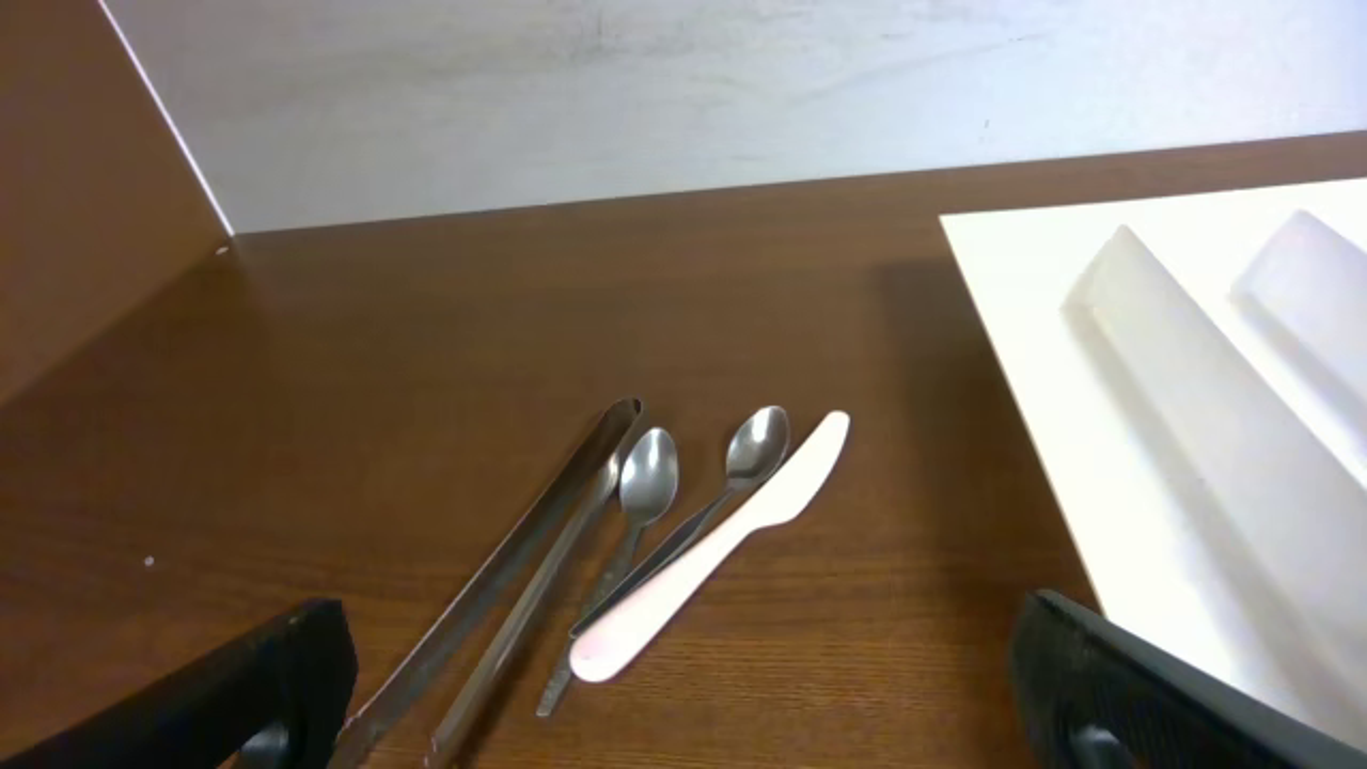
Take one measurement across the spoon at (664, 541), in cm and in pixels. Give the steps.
Actual size ≈ 13.5 cm
Edge pixels: (571, 635), (787, 419)
Size in pixels = sqrt((787 - 571)^2 + (635 - 419)^2) = 305 px
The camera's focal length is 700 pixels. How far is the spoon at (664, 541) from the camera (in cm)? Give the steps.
Distance = focal length * actual size / size in pixels = 700 * 13.5 / 305 = 31.0 cm
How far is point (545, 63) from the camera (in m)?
0.546
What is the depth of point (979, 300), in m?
0.329
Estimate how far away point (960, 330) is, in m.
0.388
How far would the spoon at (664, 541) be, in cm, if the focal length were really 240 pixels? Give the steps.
Distance = focal length * actual size / size in pixels = 240 * 13.5 / 305 = 10.6 cm
